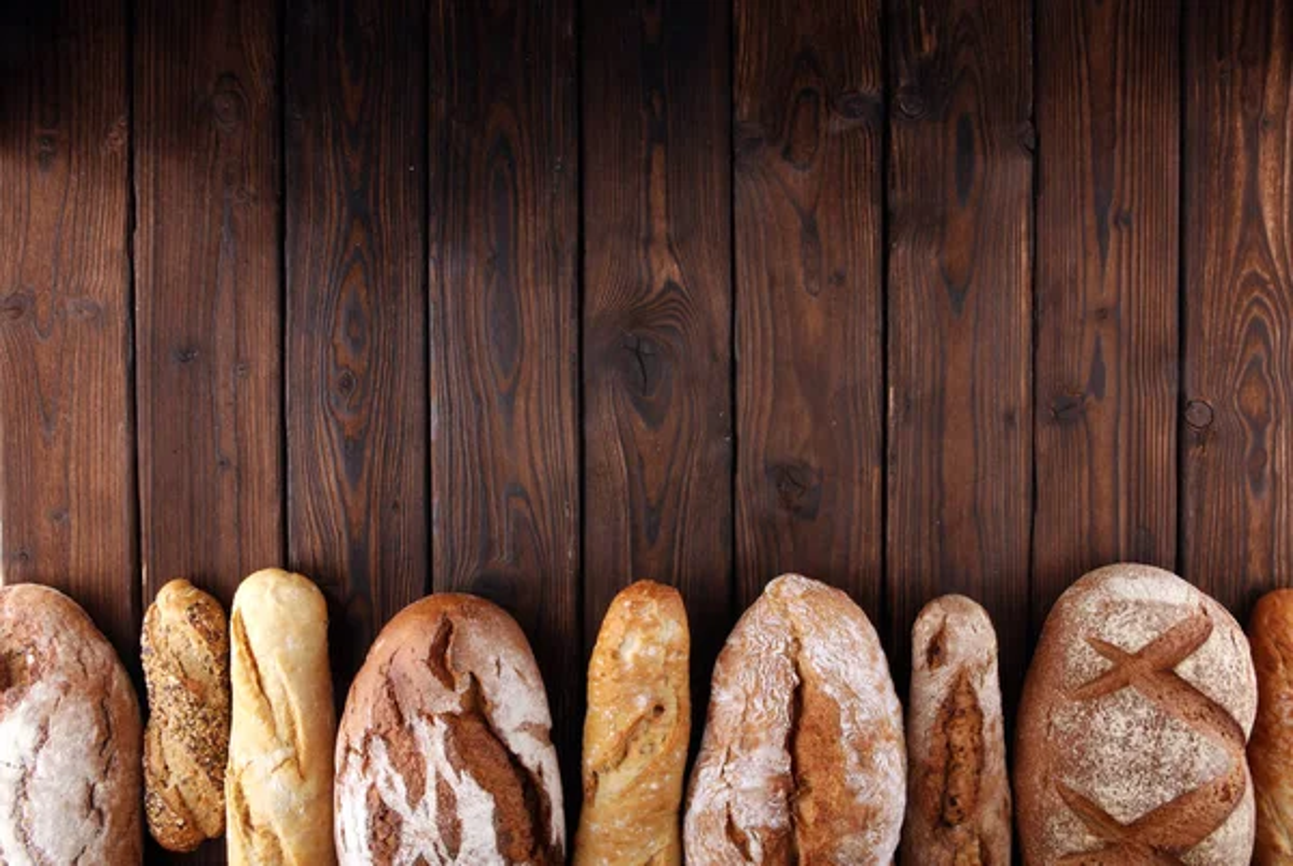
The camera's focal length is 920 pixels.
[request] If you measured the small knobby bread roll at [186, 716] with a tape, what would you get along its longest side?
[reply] Around 185 mm
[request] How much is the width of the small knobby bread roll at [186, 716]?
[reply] Around 53 mm
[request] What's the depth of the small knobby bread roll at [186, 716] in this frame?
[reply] Around 626 mm
